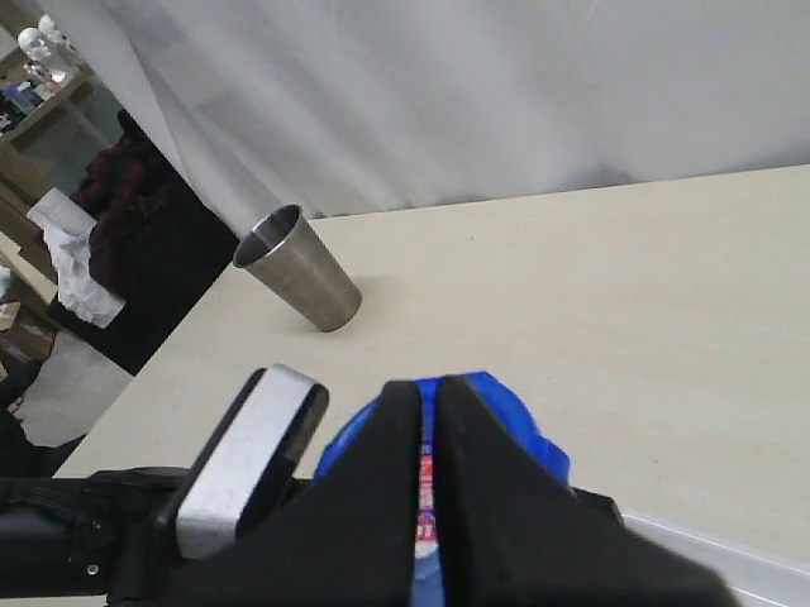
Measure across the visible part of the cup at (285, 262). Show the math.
Physical span ≈ 13.9 cm
Edges: (258, 224), (333, 329)
Apparent span = sqrt((333 - 258)^2 + (329 - 224)^2) = 129 px
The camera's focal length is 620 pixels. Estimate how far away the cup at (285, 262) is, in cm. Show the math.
Distance from the camera = focal length * physical span / apparent span = 620 * 13.9 / 129 = 66.8 cm
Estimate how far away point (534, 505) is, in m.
0.072
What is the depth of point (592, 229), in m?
0.553
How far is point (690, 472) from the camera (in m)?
0.357
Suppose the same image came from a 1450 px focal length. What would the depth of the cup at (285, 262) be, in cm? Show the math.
Distance from the camera = focal length * physical span / apparent span = 1450 * 13.9 / 129 = 156.2 cm
